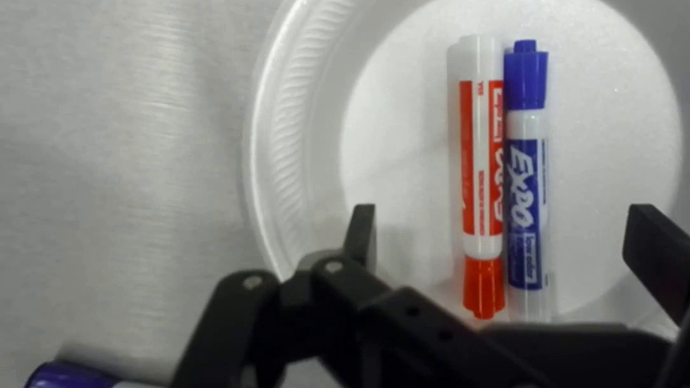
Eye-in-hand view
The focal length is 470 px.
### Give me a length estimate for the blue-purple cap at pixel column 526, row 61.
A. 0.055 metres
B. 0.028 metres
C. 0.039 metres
B

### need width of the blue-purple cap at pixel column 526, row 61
0.017 metres.

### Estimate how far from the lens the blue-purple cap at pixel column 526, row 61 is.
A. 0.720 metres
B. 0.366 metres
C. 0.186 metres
C

